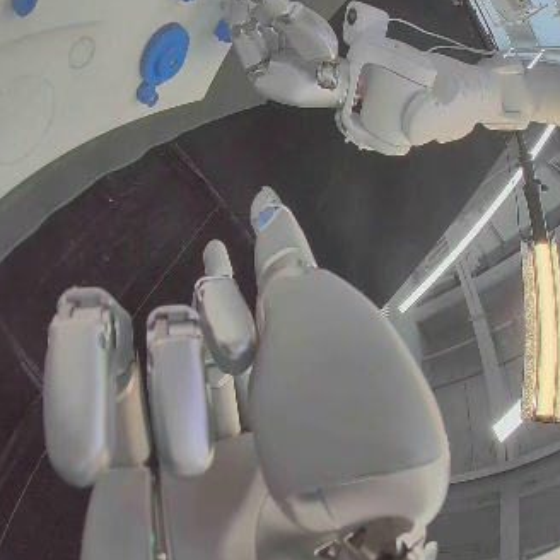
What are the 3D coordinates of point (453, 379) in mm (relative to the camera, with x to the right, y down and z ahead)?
(2071, 932, 2179)

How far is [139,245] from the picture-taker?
27.09 inches

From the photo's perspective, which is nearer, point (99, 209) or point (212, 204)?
point (99, 209)

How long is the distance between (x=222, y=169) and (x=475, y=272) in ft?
10.844

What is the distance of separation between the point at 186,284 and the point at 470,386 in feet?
9.649

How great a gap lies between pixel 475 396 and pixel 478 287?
1115mm

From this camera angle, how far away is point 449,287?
2490 mm

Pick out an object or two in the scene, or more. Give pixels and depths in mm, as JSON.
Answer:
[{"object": "round blue gear", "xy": [161, 57], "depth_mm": 179}]

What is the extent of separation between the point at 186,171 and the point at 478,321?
2.705 meters

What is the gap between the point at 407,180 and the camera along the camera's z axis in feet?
3.310

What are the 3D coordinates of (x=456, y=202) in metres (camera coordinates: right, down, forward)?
(1.024, -0.372, 1.081)

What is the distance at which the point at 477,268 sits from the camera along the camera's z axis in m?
2.460

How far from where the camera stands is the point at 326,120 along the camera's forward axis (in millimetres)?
856

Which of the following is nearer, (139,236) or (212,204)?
(139,236)

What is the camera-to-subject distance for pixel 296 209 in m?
1.006

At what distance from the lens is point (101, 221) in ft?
1.977

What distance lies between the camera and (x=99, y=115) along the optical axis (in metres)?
0.176

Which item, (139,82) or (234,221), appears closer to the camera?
(139,82)
